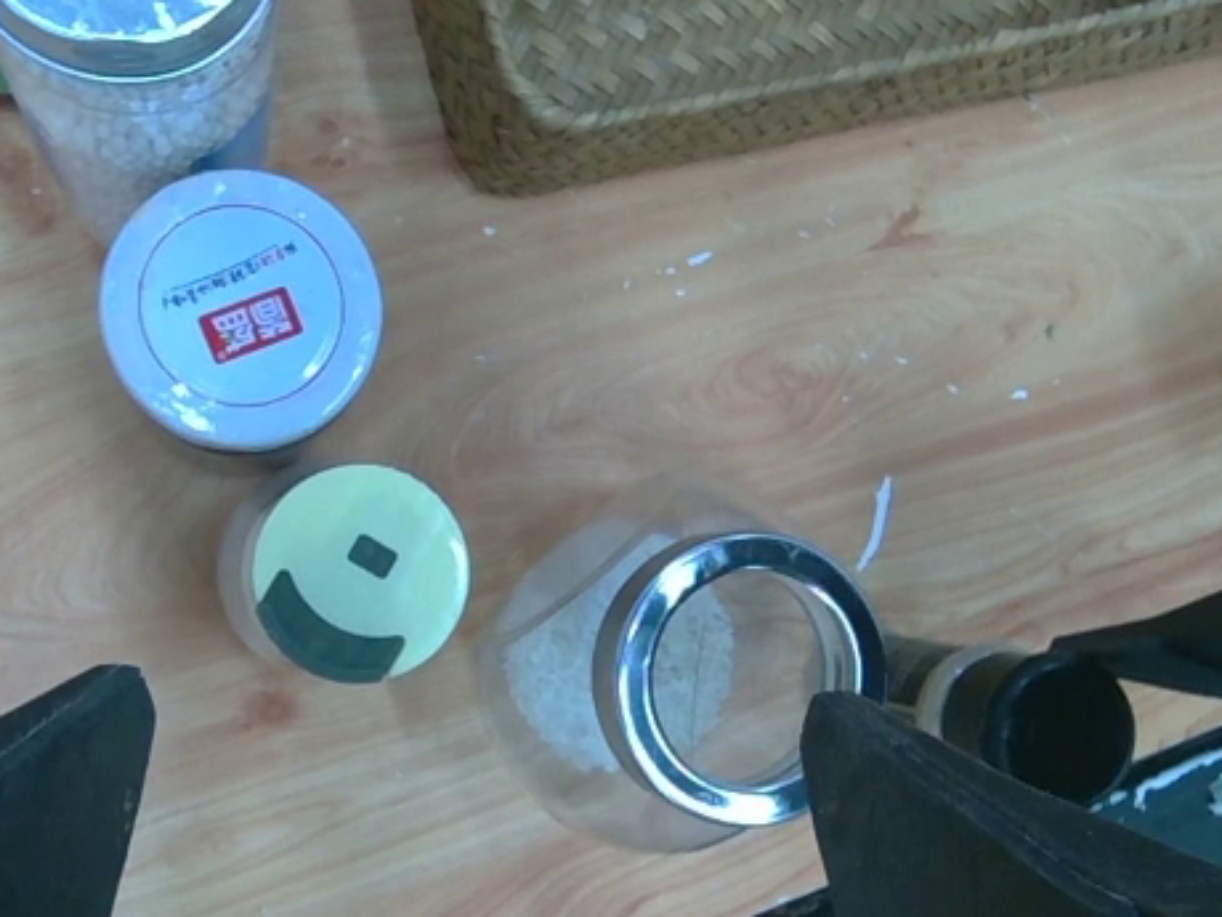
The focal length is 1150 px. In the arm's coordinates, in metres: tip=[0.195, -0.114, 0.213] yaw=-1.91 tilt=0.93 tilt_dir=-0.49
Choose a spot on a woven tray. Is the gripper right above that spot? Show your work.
Woven tray: at (654, 33)
Where the gripper would land: (380, 654)
Gap right in the picture ≈ 0.096 m
Gap up in the picture ≈ 0.196 m
Picture right, in the arm's axes = (cos(yaw), sin(yaw)) = (cos(-1.91), sin(-1.91)) = (-0.333, -0.943)
Picture up, in the arm's axes = (-sin(yaw), cos(yaw)) = (0.943, -0.333)
Move = gap right × picture right + gap up × picture up = 0.096 × (-0.333, -0.943) + 0.196 × (0.943, -0.333) = (0.153, -0.156) m
New position = tip + move = (0.195, -0.114) + (0.153, -0.156) = (0.348, -0.270) m
Length of the move = √(0.153² + (-0.156)²) = 0.219 m
Lined up (within 0.02 m)? 0.219 ≥ 0.02, so no
